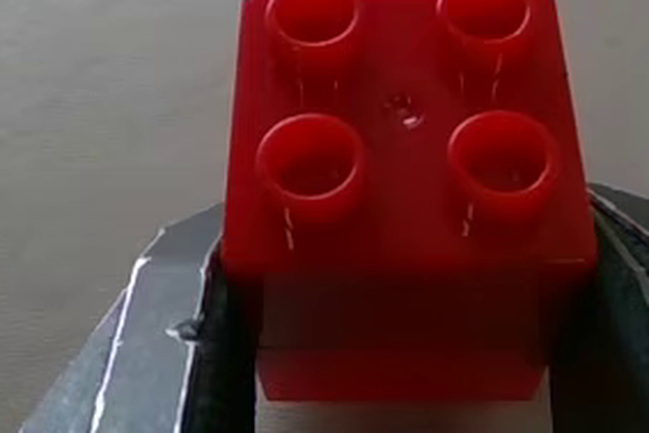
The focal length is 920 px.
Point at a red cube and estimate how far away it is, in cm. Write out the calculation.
Location: (404, 177)
Endpoints: (228, 195), (586, 185)
Span in pixels = √((586 − 228)² + (195 − 185)²) = 358 px
Physical span ≈ 3.1 cm
Depth = focal length × physical span ÷ span in pixels = 920 × 3.1 ÷ 358 = 8.0 cm
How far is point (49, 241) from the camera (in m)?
0.113
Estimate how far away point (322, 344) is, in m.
0.087
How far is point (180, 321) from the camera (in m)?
0.070
